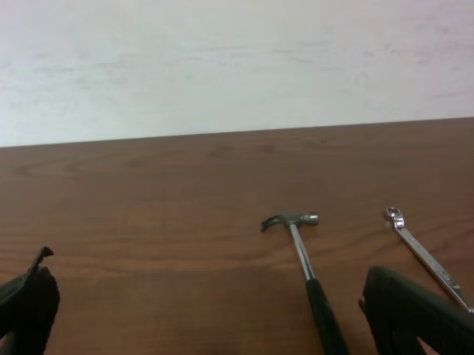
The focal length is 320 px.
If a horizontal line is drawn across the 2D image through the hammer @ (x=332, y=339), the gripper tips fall above it.
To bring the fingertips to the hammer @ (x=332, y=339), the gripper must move 9.5 cm to the right, 14.4 cm down and 9.8 cm forward.
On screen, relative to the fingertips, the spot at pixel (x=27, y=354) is lower.
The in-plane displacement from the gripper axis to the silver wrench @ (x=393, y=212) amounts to 21.6 cm to the right and 12.2 cm down.
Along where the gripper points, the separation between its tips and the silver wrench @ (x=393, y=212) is 25.1 cm.
